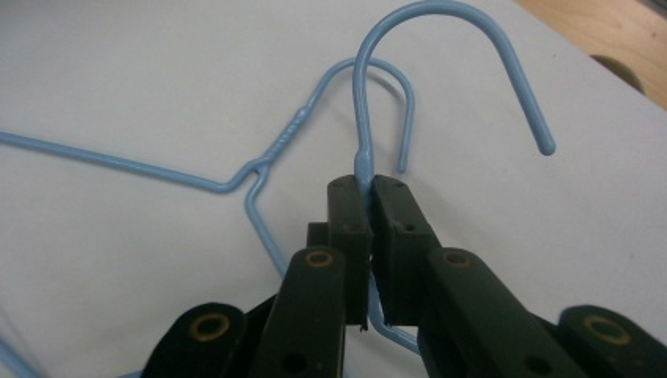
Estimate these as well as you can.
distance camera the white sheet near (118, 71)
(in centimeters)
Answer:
17.3 centimeters
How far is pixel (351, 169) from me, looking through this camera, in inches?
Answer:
6.5 inches
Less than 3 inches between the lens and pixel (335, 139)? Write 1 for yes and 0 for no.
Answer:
0
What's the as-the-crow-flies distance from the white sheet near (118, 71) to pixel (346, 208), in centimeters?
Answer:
15.6 centimeters
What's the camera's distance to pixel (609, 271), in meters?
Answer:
0.158 meters
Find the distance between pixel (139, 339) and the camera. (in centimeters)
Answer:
13.5 centimeters
